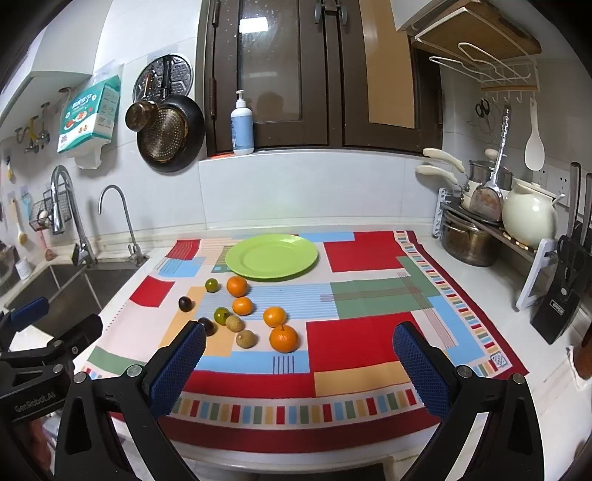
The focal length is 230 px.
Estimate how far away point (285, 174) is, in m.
0.576
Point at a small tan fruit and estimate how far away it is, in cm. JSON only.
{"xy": [245, 338], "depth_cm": 29.8}
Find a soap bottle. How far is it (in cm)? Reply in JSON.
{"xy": [241, 117], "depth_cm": 50.0}
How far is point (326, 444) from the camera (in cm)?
17.7
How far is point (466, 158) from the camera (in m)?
0.536
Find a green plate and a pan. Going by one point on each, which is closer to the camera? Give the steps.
Green plate: pixel (270, 256), depth ≈ 55.0 cm
Pan: pixel (171, 142), depth ≈ 47.2 cm
Compare the depths: 47.2 < 55.0
Closer to the camera: pan
